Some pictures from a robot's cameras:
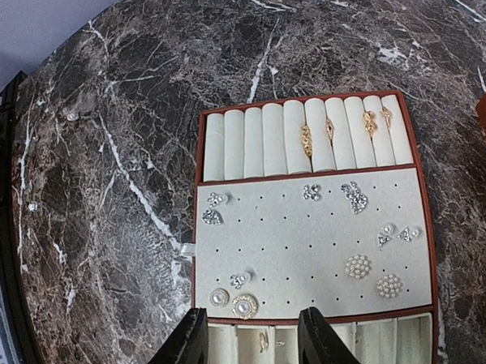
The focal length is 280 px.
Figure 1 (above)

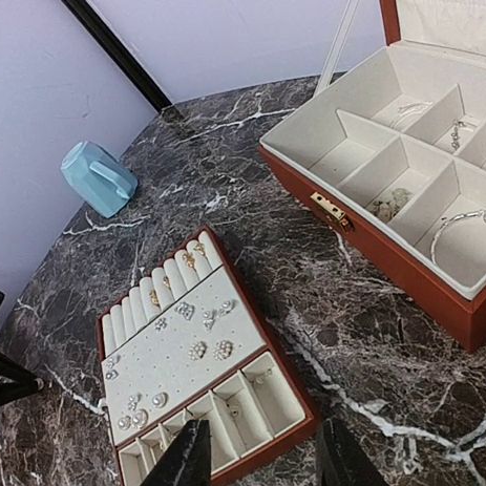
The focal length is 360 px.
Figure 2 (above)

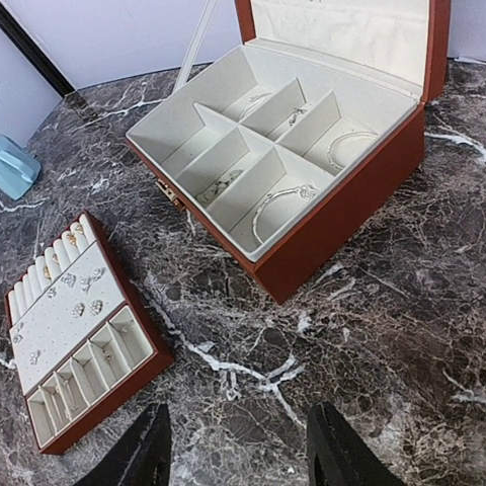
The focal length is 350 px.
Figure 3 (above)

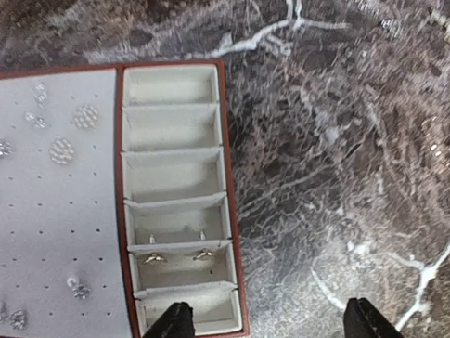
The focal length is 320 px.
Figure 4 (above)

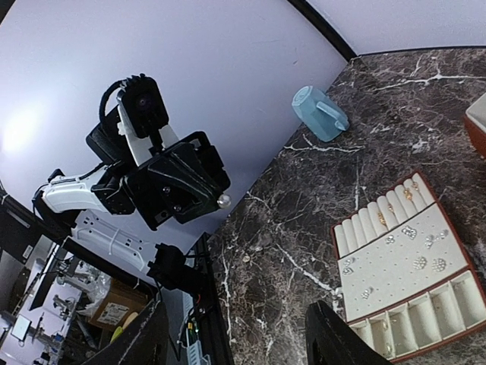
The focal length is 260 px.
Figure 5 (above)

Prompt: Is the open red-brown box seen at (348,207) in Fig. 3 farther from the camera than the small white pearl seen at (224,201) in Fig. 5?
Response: Yes

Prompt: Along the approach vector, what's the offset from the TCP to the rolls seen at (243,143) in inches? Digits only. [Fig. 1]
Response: 5

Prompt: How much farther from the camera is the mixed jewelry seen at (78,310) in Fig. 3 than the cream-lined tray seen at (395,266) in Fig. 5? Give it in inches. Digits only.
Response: 2

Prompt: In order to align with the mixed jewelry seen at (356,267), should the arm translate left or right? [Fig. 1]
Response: right

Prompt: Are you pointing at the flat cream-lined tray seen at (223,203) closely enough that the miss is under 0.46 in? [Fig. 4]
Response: No

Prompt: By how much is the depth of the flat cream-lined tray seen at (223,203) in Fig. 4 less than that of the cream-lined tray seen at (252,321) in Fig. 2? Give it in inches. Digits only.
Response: 3

